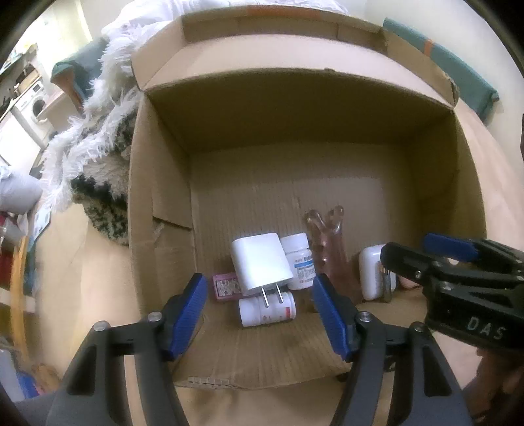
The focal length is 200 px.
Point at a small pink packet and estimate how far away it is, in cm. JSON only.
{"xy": [226, 287], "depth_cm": 16.8}
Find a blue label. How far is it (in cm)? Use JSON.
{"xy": [300, 262], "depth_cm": 16.3}
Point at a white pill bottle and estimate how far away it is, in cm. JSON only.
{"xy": [267, 308], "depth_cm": 15.6}
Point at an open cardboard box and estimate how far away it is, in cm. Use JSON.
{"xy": [157, 183], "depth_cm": 11.9}
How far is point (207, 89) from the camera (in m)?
0.107
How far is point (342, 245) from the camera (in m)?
0.183
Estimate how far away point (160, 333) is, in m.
0.064
